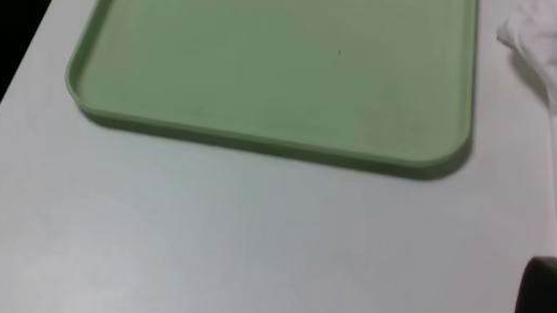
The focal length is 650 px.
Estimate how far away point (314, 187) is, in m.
0.360
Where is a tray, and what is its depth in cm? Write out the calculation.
Location: (301, 27)
Endpoints: (90, 18), (474, 33)
Size in the image = √((474 - 90)² + (33 - 18)²) = 384 px
Real size ≈ 23.9 cm
Distance from the camera = focal length · real size / size in the image = 650 · 23.9 / 384 = 40.5 cm
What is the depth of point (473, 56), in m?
0.392
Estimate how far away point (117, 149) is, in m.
0.384
